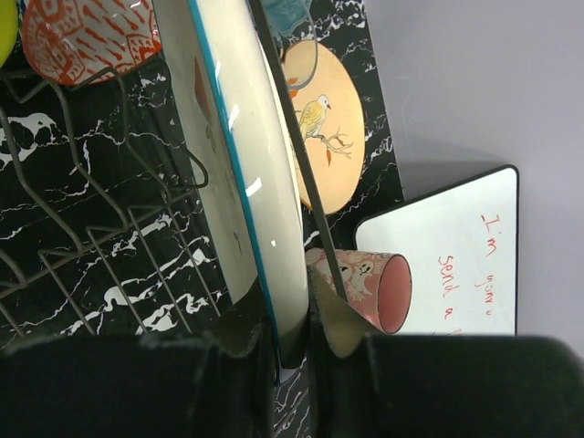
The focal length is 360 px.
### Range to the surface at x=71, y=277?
24.8 cm

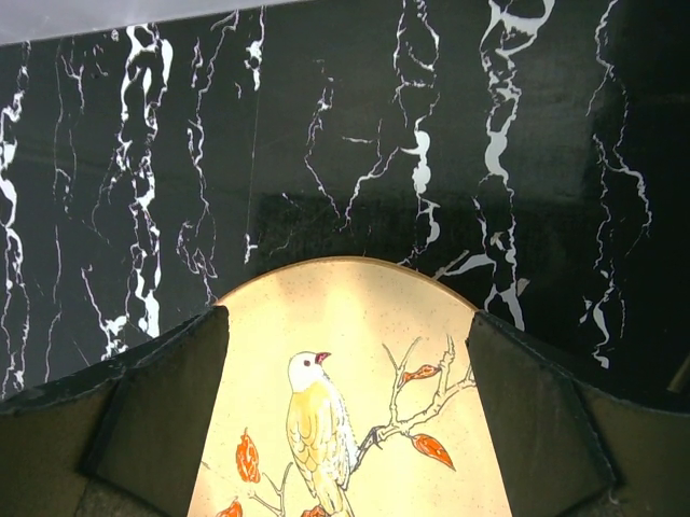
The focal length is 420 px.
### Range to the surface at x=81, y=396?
7.4 cm

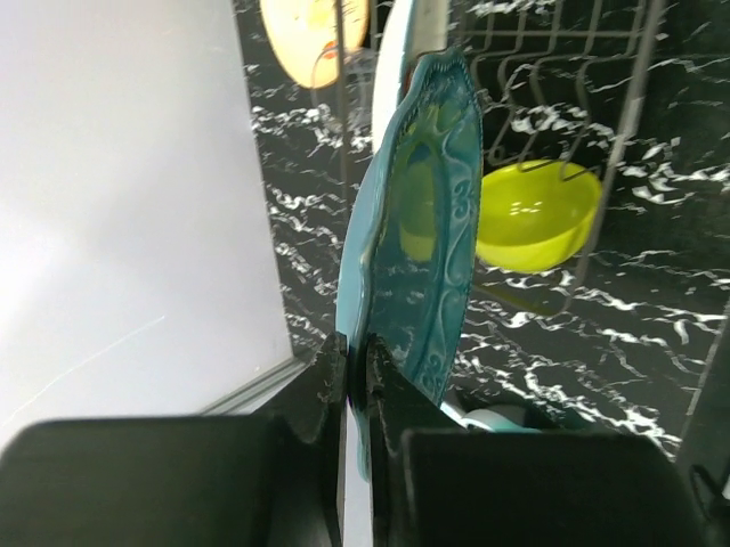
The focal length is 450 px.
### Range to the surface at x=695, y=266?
35.9 cm

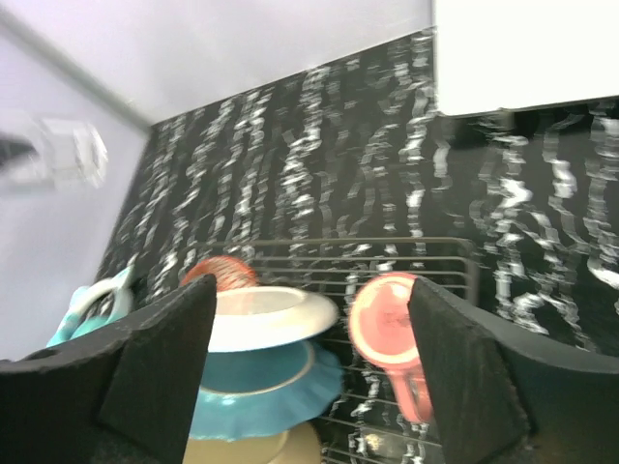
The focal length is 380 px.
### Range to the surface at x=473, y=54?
49.1 cm

